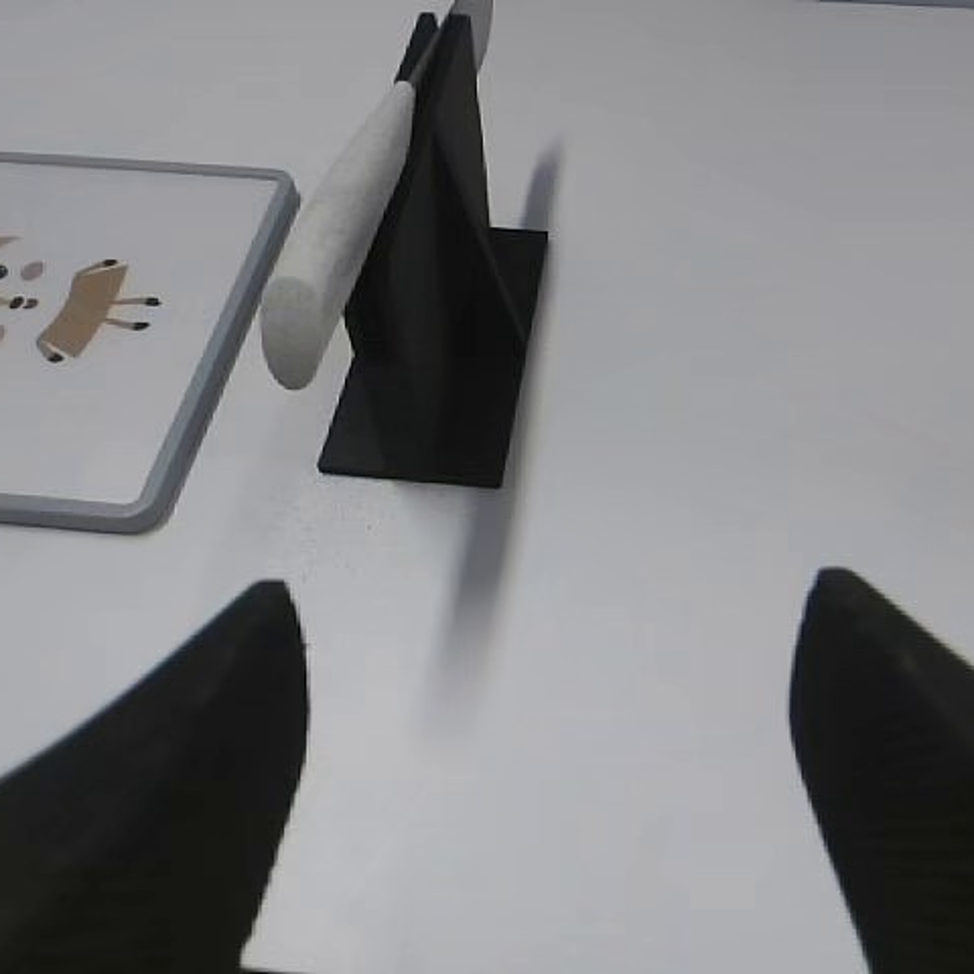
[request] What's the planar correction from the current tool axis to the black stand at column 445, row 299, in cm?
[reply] To line the gripper up with the black stand at column 445, row 299 in its own frame, it should move 3.9 cm to the left and 3.8 cm down.
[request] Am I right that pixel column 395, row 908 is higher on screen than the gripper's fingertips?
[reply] No.
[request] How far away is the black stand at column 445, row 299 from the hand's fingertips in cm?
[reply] The gap from the gripper tips to the black stand at column 445, row 299 is around 29.9 cm.
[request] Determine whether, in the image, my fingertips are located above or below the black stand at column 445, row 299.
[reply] The fingertips appear below the black stand at column 445, row 299 in the image.
